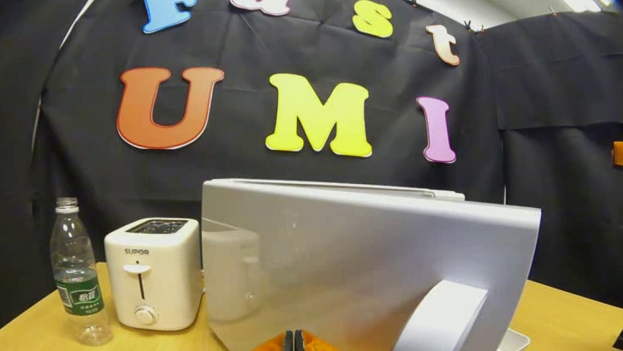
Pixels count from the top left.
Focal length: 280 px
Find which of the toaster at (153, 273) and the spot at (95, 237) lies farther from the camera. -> the spot at (95, 237)
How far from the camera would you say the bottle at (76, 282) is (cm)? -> Close to 19.6cm.
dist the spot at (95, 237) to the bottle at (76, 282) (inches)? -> Somewhere around 19.7in.
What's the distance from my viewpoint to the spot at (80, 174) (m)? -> Looks like 0.553m.
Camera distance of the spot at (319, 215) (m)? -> I'd estimate 0.165m.
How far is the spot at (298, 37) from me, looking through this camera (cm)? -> The spot at (298, 37) sits about 83.8cm away.
